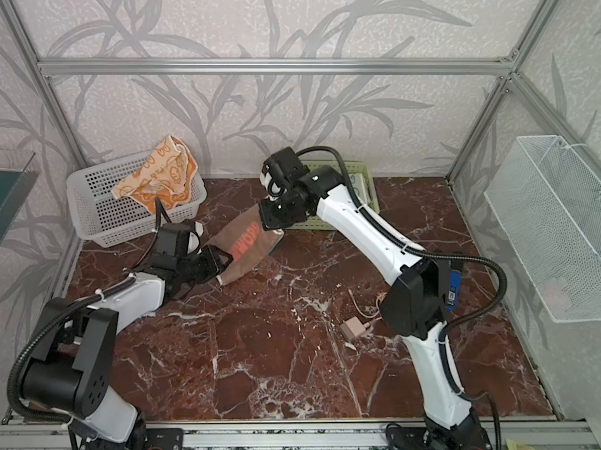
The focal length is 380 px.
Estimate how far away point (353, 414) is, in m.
0.805
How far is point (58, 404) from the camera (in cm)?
45.4
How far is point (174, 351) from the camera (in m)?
0.887
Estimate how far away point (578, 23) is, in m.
0.810
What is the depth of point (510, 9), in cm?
88.7
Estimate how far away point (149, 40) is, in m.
0.944
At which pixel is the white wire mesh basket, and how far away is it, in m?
(568, 255), 0.807 m
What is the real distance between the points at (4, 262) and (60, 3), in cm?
61.0
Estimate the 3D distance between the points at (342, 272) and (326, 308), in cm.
11.9
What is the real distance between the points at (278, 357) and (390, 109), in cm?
75.0
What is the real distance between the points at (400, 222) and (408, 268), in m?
0.620
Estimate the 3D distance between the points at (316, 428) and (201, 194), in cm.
63.8
